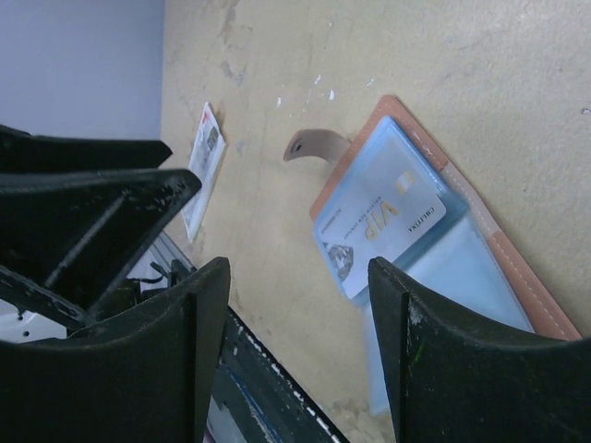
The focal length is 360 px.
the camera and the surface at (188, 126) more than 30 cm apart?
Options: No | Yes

Yes

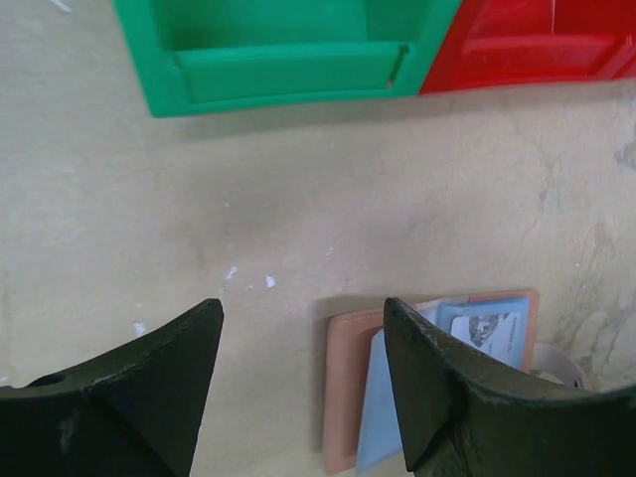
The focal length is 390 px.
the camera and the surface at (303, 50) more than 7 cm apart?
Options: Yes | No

Yes

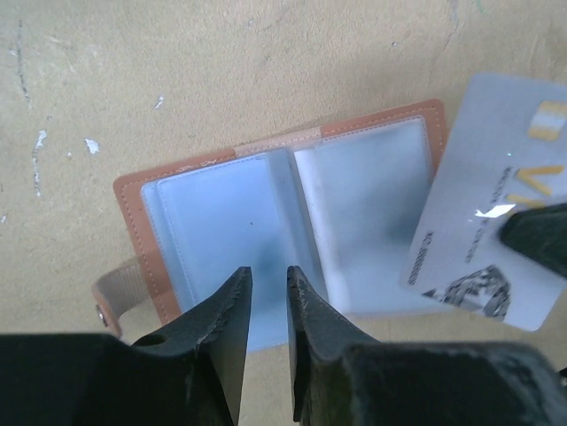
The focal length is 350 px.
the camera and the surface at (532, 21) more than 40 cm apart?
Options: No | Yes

No

